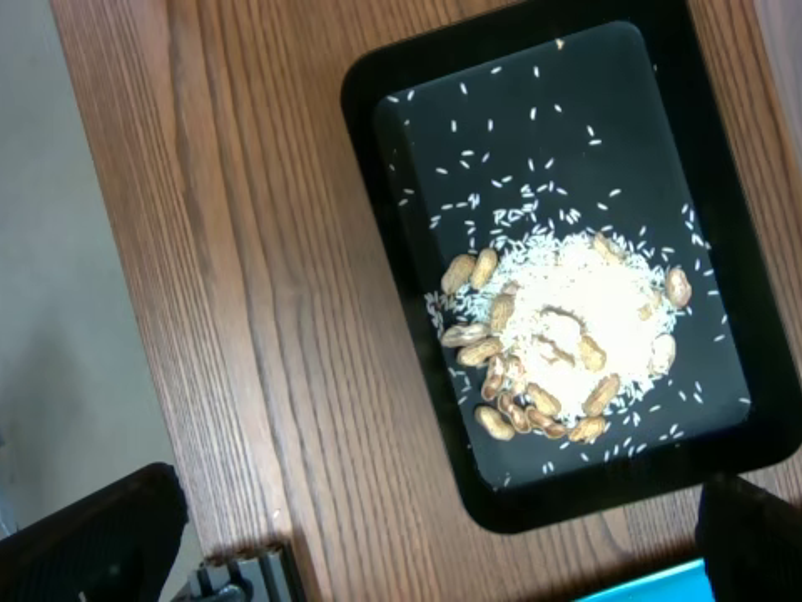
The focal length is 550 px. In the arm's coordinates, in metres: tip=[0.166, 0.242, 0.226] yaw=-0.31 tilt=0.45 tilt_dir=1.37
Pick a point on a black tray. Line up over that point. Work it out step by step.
Black tray: at (629, 67)
Going straight down, the gripper lands at: (460, 354)
Gap right in the image ~ 0.097 m
Gap up in the image ~ 0.169 m
Image right, in the arm's axes = (cos(yaw), sin(yaw)) = (cos(-0.31), sin(-0.31)) = (0.952, -0.305)
Image up, in the arm's axes = (-sin(yaw), cos(yaw)) = (0.305, 0.952)
Move = gap right * image right + gap up * image up = 0.097 * (0.952, -0.305) + 0.169 * (0.305, 0.952) = (0.144, 0.131) m
Target = tip + move = (0.166, 0.242) + (0.144, 0.131) = (0.310, 0.373) m
Length of the move = sqrt(0.144**2 + 0.131**2) = 0.195 m
Lined up before moving (within 0.02 m)? 0.195 >= 0.02, so no
